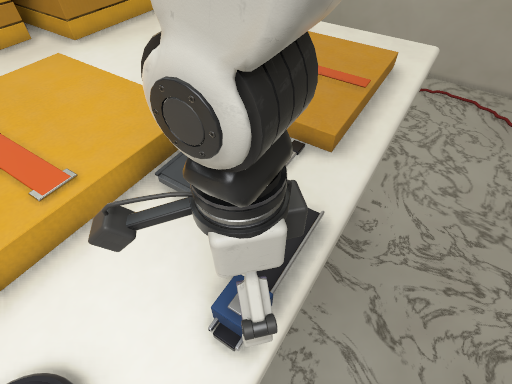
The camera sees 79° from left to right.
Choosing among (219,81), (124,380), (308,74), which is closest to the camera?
(219,81)

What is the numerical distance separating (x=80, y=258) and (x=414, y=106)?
6.901 feet

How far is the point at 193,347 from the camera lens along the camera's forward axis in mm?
344

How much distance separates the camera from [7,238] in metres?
0.374

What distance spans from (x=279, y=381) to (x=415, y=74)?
946 mm

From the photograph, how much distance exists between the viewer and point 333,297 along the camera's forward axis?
1.130m

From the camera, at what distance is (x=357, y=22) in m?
2.279

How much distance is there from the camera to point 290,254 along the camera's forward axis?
40.8cm

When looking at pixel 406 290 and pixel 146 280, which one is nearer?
pixel 146 280

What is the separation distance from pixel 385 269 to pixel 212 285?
1003 mm

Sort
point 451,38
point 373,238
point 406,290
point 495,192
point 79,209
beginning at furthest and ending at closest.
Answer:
point 451,38 > point 495,192 > point 373,238 > point 406,290 > point 79,209

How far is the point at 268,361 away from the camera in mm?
345

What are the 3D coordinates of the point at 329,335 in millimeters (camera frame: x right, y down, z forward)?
(246, 480, 1040)

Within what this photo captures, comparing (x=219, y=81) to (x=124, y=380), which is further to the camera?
(x=124, y=380)

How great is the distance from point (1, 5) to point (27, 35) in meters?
0.086

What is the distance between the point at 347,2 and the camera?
2232 mm

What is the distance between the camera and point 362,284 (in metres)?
1.164

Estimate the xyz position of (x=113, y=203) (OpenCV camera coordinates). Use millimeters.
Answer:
(-92, 7, 202)

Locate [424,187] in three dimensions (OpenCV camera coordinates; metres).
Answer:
(0.815, -0.022, 1.504)

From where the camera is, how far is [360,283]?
1167 millimetres

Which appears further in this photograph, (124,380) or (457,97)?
(457,97)

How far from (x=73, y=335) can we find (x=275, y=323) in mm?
257

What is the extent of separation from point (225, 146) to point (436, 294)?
127.2 centimetres
